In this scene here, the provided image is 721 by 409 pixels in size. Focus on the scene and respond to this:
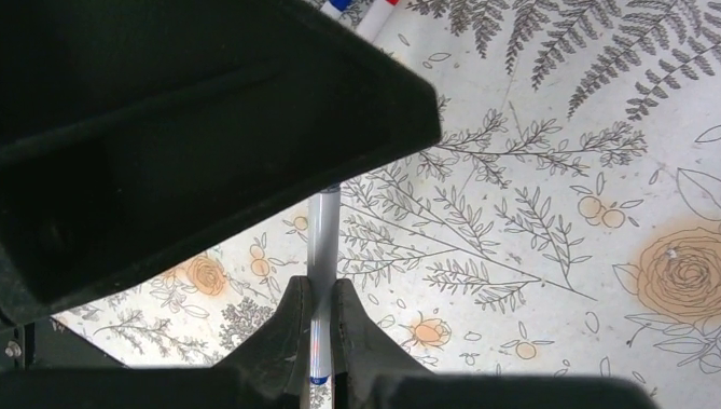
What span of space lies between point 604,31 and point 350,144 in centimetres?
14.8

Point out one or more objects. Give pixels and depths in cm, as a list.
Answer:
- pen [326, 233]: 13.3 cm

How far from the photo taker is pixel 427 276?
0.24m

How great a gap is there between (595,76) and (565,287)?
3.64 inches

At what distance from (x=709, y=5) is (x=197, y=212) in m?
0.20

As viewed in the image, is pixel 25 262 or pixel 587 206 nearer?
pixel 25 262

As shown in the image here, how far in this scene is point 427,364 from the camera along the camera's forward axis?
25.4cm

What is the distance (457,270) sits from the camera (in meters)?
0.23

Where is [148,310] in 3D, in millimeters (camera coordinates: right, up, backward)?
(-152, -75, -319)

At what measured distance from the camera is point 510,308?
230 mm

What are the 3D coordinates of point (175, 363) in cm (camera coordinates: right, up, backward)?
(-13.4, -11.5, -32.3)

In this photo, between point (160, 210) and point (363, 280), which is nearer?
point (160, 210)

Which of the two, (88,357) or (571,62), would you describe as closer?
(571,62)

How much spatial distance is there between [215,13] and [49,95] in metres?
0.03

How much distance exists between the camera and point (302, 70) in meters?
0.08

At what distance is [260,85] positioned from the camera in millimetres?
82

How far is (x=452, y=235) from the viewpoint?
0.756ft

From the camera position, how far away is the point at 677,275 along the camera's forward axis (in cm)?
20.2
